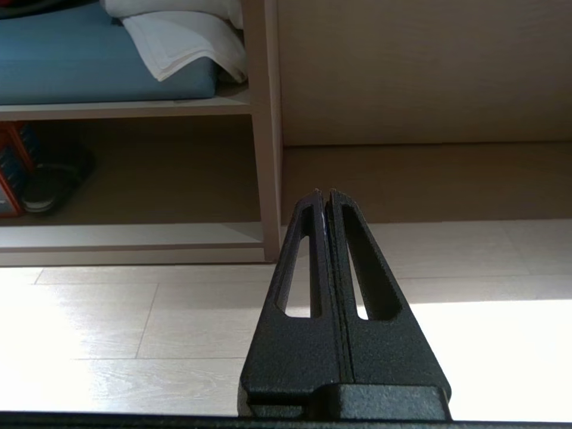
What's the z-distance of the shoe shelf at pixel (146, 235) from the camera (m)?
0.958 meters.
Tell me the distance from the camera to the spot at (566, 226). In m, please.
1.026 meters.
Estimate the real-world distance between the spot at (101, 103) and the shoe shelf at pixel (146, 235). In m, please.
0.349 meters.
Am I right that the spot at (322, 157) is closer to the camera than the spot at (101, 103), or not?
No.
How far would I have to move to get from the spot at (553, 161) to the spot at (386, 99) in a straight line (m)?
0.574 meters.
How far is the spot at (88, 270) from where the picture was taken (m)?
0.982 meters.
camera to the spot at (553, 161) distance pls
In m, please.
1.229 meters.
